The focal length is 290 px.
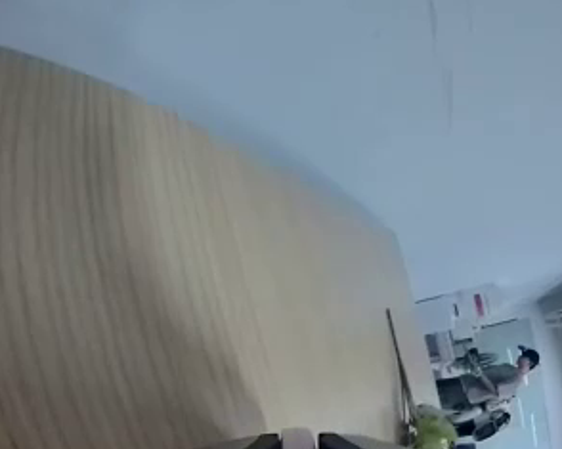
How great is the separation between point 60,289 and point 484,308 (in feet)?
9.07

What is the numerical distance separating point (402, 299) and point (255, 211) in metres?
0.53

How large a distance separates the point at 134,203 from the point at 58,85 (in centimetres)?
6.4

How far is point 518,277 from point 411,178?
6.989ft

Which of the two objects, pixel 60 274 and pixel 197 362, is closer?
pixel 60 274

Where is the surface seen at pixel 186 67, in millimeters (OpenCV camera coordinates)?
(-123, -212, 372)

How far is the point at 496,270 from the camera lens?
163.3 cm

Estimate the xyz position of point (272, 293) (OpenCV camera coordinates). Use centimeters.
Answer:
(-0.6, 4.4, 18.1)

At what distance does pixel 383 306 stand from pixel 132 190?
0.41 metres

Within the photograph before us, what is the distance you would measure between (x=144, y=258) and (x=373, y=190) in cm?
65.9

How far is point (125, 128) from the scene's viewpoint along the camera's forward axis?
13.2 cm

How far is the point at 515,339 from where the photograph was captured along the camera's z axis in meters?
3.26

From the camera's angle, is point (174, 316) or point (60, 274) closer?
point (60, 274)

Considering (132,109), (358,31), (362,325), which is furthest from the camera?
(358,31)

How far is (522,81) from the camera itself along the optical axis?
1.388 ft

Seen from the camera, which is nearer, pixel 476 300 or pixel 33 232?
pixel 33 232

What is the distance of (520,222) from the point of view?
3.228 ft

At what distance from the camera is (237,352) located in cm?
13.3

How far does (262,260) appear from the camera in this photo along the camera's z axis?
187mm

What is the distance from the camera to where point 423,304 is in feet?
7.59

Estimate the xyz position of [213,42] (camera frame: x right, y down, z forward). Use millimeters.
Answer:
(-84, -232, 351)

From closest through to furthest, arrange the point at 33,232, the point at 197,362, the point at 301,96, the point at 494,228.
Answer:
1. the point at 33,232
2. the point at 197,362
3. the point at 301,96
4. the point at 494,228

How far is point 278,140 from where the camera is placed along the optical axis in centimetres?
51.8
